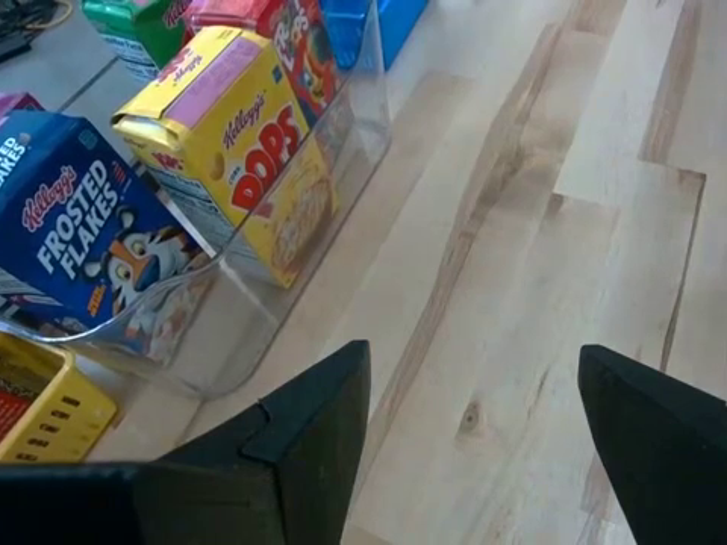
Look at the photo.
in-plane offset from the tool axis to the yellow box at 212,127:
4.1 inches to the left, 1.7 inches up
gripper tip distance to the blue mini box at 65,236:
8.0 inches
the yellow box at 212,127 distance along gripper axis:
4.8 inches
